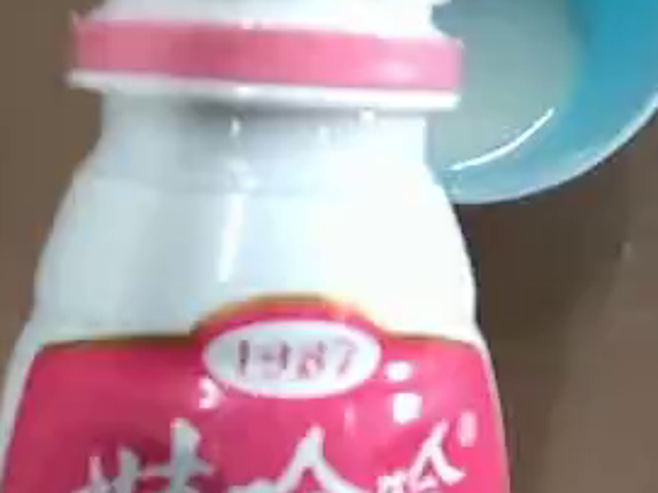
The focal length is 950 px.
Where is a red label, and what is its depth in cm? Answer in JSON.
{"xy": [253, 474], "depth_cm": 7.7}
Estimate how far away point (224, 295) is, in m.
0.081
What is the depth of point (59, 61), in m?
0.244
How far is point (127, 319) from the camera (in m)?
0.082
